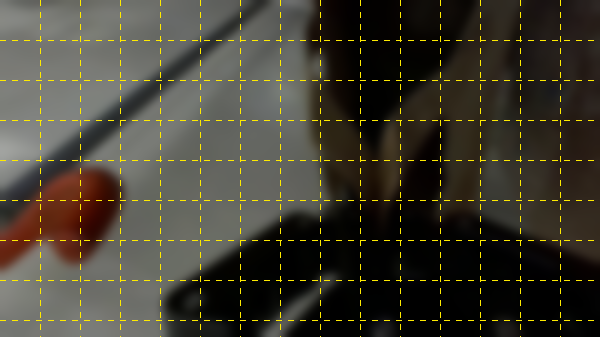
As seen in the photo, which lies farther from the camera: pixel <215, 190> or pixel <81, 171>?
Pixel <215, 190>.
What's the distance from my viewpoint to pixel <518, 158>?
Around 44.0 cm.
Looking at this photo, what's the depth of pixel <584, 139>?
Around 31.3 cm.
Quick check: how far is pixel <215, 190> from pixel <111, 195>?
Around 47.4 cm.
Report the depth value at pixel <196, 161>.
Around 65.7 cm.
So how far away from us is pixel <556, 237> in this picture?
Around 34.3 cm.
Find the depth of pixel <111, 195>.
Around 14.1 cm.
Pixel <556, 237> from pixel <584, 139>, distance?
Around 10.0 cm.
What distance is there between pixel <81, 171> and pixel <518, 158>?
Around 47.2 cm.
